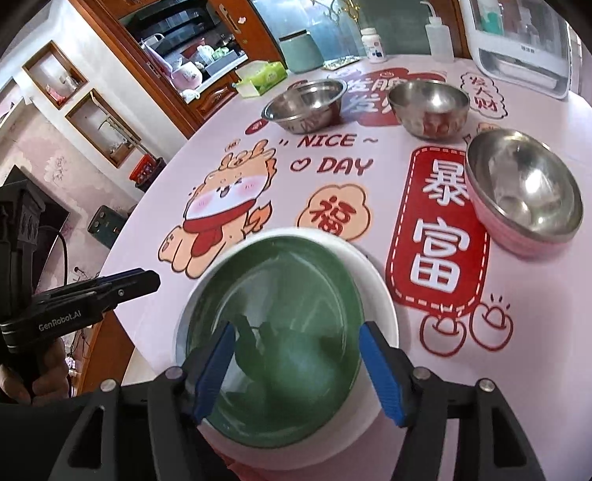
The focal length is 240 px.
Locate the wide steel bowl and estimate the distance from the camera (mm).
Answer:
(304,105), 407 mm

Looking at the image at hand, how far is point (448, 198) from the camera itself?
8.27 inches

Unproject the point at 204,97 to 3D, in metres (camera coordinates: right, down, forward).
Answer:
(-0.607, -0.972, 1.327)

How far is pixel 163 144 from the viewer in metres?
1.50

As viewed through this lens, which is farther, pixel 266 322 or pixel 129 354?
pixel 129 354

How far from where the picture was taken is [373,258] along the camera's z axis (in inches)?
8.31

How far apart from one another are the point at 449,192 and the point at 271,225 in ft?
0.68

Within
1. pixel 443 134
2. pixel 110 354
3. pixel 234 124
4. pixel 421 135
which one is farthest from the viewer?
pixel 110 354

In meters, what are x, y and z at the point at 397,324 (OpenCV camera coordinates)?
(0.074, 0.060, 0.156)

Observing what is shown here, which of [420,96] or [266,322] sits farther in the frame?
[420,96]

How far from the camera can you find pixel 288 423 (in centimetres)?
14.4

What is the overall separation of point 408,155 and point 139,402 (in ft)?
1.07

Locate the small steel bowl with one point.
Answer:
[428,107]

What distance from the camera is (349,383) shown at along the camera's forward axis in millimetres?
143

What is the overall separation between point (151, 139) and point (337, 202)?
1777mm

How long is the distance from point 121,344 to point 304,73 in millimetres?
1808

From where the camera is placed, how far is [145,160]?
4.154 ft

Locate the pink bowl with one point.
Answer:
(524, 192)

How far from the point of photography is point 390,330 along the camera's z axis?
0.15 m

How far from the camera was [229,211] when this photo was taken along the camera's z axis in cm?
33.8
